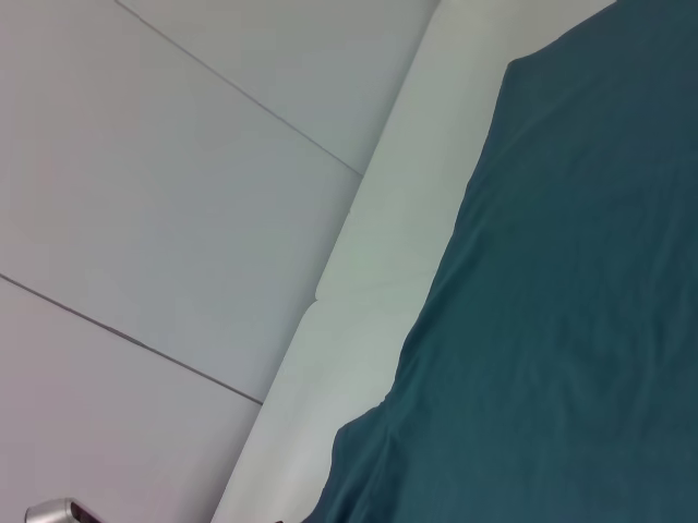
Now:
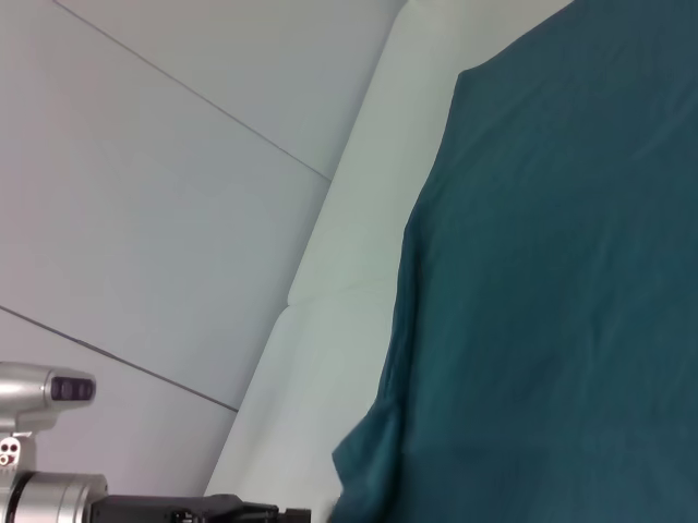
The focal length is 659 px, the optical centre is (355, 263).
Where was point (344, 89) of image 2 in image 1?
[378, 83]
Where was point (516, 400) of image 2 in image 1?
[556, 408]
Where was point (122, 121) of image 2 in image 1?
[158, 110]
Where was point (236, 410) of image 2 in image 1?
[260, 402]
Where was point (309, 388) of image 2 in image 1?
[336, 384]
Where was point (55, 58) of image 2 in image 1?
[93, 44]
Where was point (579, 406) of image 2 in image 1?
[624, 418]
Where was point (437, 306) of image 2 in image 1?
[473, 308]
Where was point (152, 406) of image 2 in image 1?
[178, 396]
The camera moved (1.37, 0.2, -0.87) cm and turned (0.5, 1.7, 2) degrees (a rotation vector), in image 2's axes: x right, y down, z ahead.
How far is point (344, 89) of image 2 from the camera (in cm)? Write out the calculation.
In image 1: (378, 83)
Lens distortion: small
Corrected for the turn = (378, 83) rotated by (-0.5, -1.7, -2) degrees = (352, 89)
Parallax in x = 352 - 344 = 8 px, too small to triangulate
Depth ≈ 105.2 cm
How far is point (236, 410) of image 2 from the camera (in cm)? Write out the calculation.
In image 1: (260, 402)
Lens distortion: small
Corrected for the turn = (260, 402) rotated by (-0.5, -1.7, -2) degrees = (245, 412)
Parallax in x = 245 - 236 = 9 px, too small to triangulate
Depth ≈ 91.1 cm
